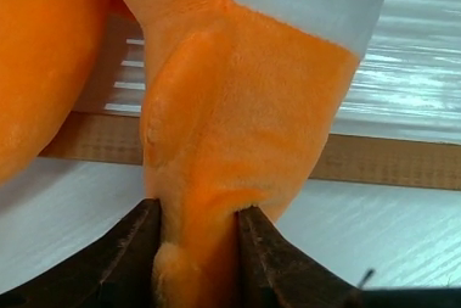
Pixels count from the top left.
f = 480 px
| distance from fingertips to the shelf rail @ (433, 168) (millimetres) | 111 |
